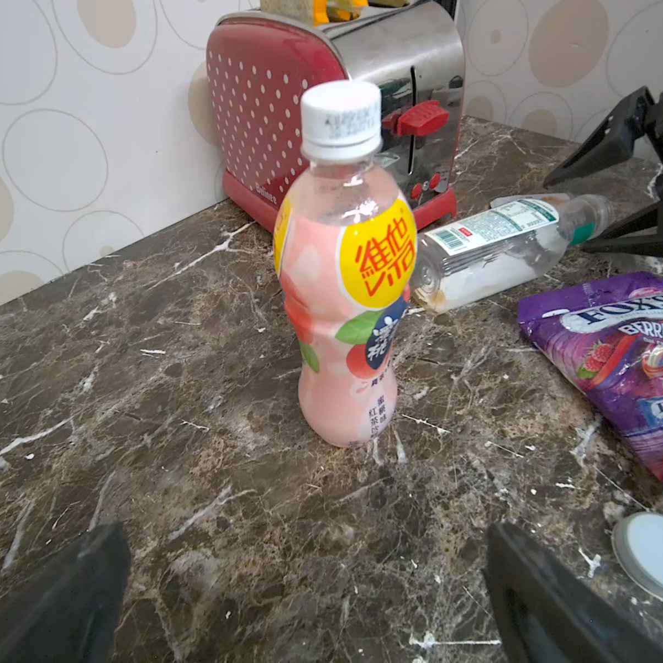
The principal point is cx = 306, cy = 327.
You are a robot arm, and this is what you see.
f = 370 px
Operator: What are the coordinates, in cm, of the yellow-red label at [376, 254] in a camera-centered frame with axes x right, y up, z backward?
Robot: (2.9, 2.9, -15.2)
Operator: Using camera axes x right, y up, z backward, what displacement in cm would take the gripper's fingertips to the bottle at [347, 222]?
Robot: (1.7, 9.1, -5.3)
